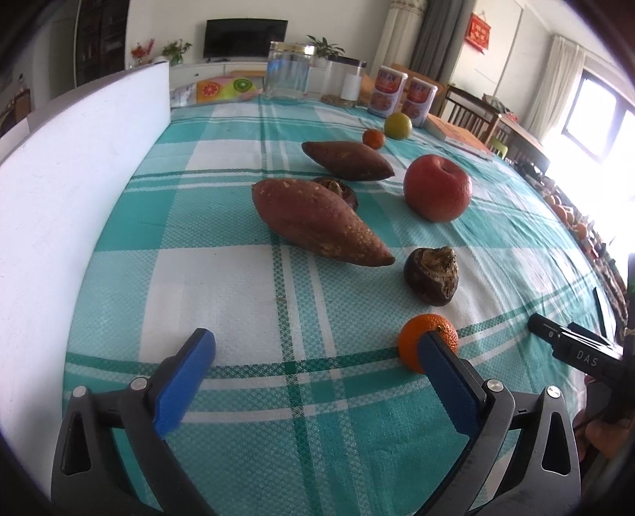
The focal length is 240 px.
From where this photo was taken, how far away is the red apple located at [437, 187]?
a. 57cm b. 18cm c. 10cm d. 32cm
b.
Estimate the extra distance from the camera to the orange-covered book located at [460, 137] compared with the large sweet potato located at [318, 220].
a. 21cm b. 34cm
b.
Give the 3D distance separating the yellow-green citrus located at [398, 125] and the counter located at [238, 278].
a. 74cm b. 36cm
b.
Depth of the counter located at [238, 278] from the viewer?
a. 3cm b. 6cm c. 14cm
c.
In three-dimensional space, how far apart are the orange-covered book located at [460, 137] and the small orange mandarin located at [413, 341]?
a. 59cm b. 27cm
a.
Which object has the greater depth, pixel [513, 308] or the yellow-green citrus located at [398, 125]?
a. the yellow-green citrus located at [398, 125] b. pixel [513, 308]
a.
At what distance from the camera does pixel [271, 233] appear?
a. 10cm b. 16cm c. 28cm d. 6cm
b.
